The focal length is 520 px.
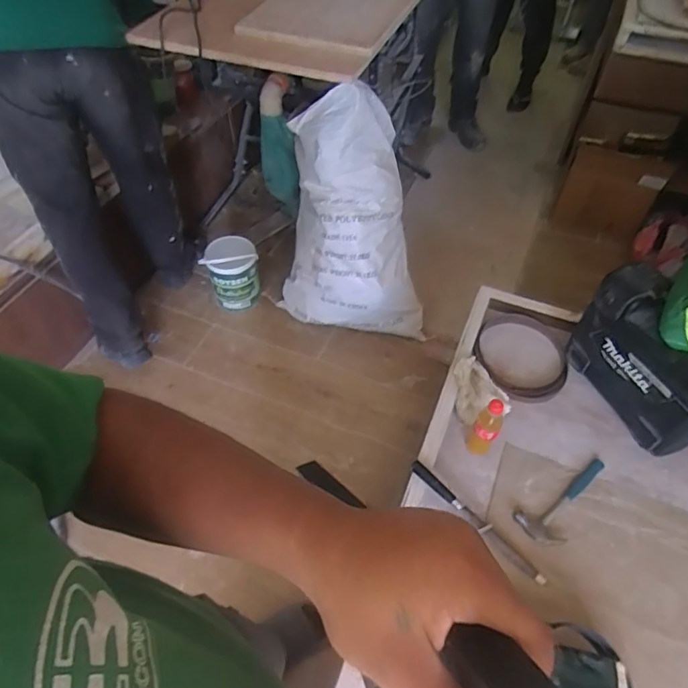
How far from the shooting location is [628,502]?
106.3 centimetres

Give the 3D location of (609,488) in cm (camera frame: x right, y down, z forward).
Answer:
(55.5, 30.3, 107.9)

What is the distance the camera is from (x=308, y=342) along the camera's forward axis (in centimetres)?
173.6

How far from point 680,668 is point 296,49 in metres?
1.434

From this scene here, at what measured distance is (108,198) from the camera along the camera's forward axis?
164.8 centimetres

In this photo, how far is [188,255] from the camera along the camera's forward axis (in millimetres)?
2002

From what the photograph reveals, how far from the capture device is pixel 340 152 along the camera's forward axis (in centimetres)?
143.1

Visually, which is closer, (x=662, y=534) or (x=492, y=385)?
(x=662, y=534)

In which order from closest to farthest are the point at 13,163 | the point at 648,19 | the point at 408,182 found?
1. the point at 13,163
2. the point at 648,19
3. the point at 408,182

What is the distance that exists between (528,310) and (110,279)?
1.175 m

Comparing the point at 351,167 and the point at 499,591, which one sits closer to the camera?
the point at 499,591

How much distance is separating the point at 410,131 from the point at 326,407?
1.369m

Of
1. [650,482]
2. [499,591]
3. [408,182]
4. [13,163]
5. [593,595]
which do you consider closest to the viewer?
[499,591]

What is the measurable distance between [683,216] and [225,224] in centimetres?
169.7

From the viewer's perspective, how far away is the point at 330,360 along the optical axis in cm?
171.5

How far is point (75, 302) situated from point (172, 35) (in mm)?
780

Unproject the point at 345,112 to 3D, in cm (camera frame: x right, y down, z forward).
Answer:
(0.5, -62.5, 138.9)

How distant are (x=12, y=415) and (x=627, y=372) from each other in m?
1.132

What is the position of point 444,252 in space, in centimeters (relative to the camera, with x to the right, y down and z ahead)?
(39.1, -35.7, 200.7)

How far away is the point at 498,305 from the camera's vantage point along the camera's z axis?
1.364 m

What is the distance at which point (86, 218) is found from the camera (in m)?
1.410

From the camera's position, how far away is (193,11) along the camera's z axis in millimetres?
1351
